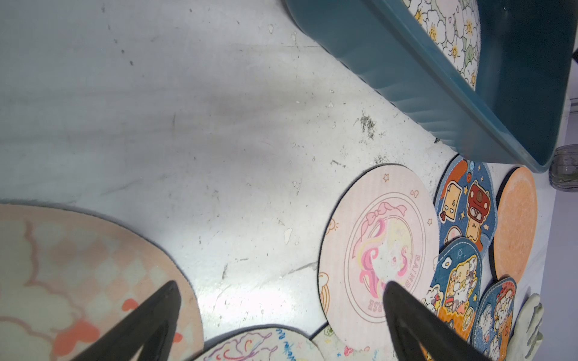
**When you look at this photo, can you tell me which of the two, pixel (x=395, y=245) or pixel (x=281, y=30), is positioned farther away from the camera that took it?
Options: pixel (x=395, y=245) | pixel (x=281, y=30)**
pixel (x=395, y=245)

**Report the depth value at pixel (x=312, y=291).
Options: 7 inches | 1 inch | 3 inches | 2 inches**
7 inches

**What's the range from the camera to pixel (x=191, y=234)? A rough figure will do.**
5 inches

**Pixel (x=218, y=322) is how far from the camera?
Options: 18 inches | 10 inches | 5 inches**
5 inches

